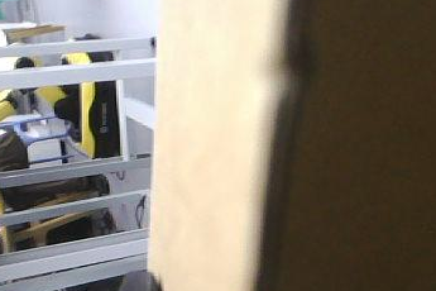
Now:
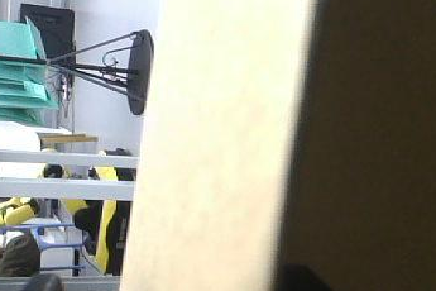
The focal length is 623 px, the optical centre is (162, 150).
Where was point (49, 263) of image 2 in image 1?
[38, 156]
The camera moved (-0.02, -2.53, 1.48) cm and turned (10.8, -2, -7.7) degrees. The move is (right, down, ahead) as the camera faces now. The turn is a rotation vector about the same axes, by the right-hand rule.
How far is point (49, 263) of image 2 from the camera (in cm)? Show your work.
Match in image 1: (38, 156)
Lens distortion: small
With the camera's turn undone = (38, 156) rotated by (-10.8, 2, 7.7) degrees = (51, 259)
Disparity in y = 259 - 263 = -4 px, too small to triangulate
Estimated depth ~ 458.7 cm
